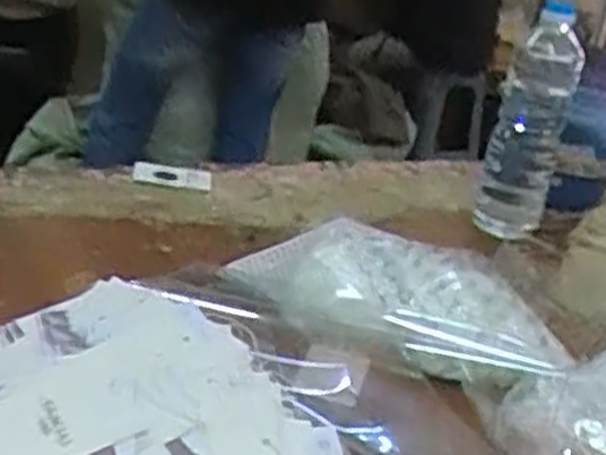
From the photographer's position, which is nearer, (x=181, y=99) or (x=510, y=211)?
(x=510, y=211)

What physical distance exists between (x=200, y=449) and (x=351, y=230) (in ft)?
1.337

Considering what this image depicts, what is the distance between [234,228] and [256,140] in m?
1.698

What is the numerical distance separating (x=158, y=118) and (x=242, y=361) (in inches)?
75.98

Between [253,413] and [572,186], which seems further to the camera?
[572,186]

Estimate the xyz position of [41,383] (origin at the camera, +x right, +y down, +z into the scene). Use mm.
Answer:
(-148, 88, 499)

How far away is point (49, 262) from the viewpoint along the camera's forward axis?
765mm

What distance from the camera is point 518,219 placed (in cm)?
105.8

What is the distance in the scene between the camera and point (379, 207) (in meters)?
1.114

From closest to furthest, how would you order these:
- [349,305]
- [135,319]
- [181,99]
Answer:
[135,319] < [349,305] < [181,99]

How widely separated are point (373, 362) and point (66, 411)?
0.998ft

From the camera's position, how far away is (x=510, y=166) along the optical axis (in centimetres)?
102.7

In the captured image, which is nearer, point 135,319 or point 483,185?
point 135,319

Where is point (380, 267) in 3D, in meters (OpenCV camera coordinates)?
(0.070, 0.036, 0.803)

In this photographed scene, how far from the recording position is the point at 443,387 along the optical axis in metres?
0.709

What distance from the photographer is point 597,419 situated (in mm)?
556

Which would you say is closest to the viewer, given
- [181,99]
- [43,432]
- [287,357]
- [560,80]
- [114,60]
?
[43,432]

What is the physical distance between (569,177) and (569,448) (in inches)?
23.96

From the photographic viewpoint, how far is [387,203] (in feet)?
3.694

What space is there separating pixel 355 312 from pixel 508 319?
0.126 meters

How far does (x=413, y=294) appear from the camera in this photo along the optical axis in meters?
0.763

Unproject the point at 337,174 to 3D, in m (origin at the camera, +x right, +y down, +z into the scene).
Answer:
(0.044, -0.067, 1.136)

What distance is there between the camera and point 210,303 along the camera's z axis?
2.338 feet
